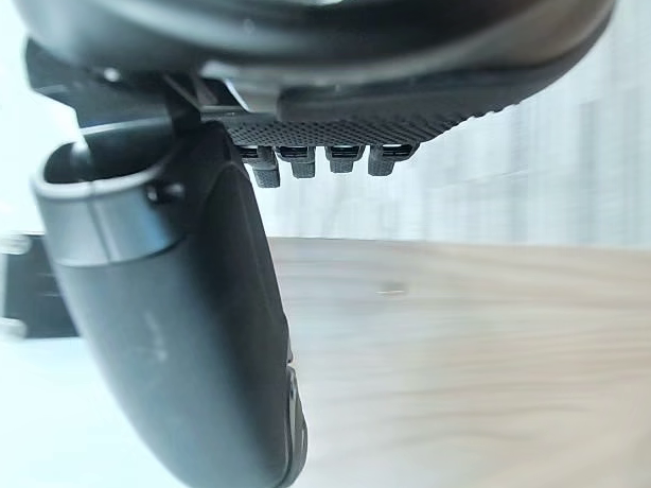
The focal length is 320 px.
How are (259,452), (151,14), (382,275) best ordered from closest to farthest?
(151,14) < (259,452) < (382,275)

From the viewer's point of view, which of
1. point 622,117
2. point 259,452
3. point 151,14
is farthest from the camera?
point 622,117

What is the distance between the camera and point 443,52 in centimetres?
4.7

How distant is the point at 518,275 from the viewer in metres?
0.179

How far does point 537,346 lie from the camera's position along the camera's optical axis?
175mm

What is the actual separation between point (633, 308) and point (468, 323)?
5.73 inches

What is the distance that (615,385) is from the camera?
0.634ft

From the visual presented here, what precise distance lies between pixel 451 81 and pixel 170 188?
0.047 metres

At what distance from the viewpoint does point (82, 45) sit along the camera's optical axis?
44mm

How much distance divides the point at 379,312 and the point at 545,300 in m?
0.109

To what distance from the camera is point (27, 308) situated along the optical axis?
9.5cm

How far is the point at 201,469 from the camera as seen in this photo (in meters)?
0.062

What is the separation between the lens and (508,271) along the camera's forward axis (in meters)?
0.177

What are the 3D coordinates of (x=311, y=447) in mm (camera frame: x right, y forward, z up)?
(-5, 121, -76)

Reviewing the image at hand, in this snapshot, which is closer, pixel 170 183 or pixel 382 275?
pixel 170 183

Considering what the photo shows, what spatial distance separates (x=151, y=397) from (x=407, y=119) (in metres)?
0.071

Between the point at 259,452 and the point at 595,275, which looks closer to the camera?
the point at 259,452

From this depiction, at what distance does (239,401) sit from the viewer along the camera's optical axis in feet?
0.200

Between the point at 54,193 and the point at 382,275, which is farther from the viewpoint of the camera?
the point at 382,275

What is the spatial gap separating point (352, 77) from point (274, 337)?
0.173 feet

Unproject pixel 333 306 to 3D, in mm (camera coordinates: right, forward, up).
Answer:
(3, 138, -27)

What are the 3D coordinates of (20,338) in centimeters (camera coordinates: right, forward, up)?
(-8.8, 9.3, -2.7)

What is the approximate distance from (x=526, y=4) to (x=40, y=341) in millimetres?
138
